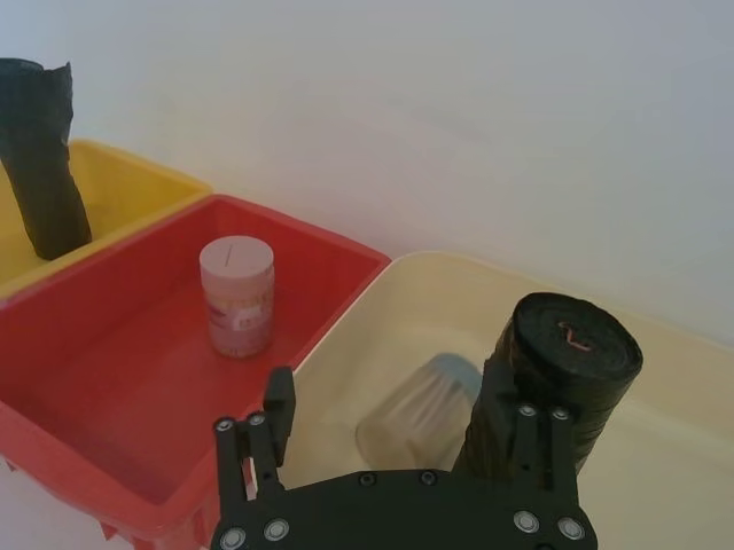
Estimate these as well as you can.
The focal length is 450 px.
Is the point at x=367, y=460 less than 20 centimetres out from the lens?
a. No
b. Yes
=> a
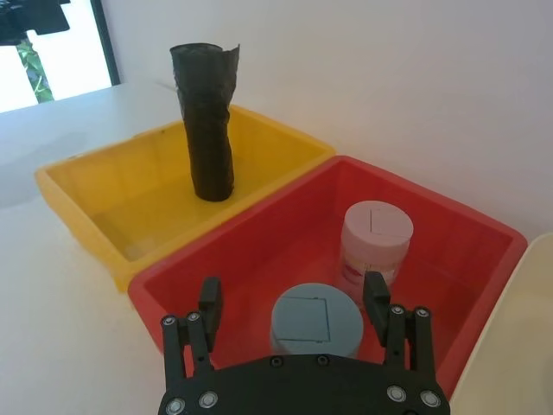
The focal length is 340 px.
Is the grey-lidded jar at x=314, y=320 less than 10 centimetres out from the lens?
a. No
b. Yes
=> a
